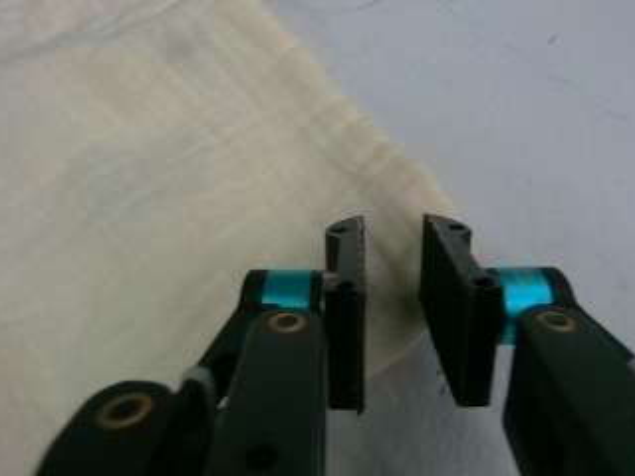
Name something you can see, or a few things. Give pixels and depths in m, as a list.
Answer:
- cloth [129, 199]: 0.130 m

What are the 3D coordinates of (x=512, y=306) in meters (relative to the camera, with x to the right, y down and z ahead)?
(0.034, 0.012, 0.073)

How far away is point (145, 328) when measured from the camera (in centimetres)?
10.1

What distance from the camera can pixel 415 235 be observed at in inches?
3.93

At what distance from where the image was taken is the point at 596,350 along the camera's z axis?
0.190 feet

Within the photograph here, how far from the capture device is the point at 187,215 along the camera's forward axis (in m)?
0.110

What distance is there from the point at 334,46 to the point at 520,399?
0.406 ft

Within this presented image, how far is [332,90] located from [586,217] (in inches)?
3.23

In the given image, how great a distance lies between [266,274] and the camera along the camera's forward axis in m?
0.084

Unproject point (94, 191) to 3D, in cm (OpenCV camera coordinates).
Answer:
(-6.6, -1.4, 13.2)

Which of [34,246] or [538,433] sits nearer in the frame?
[538,433]

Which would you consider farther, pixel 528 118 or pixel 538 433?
pixel 528 118

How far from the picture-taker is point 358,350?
0.073m

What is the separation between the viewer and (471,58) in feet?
0.450

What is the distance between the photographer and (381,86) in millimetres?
137

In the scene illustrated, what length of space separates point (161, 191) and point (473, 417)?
10.3 centimetres

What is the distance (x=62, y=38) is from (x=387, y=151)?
0.424 feet

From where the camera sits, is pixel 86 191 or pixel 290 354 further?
pixel 86 191
